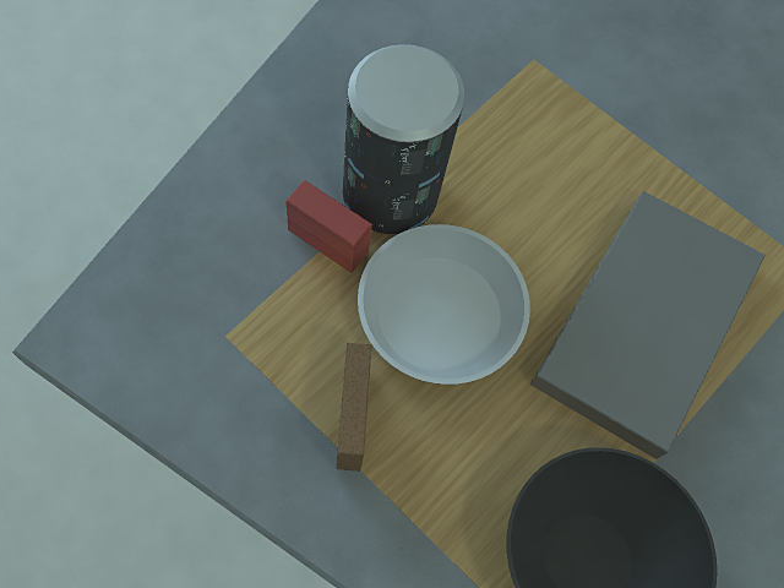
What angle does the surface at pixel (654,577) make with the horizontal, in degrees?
46
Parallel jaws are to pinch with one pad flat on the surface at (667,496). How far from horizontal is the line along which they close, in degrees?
25
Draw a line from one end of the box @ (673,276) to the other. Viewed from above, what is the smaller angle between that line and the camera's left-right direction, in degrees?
59
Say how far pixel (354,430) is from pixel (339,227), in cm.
13
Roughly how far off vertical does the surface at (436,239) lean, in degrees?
26
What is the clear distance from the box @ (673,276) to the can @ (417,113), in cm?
11
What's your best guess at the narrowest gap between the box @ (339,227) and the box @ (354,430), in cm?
7
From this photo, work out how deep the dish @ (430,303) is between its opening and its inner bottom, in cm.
2
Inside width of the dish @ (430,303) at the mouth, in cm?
10
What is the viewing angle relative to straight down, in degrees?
23
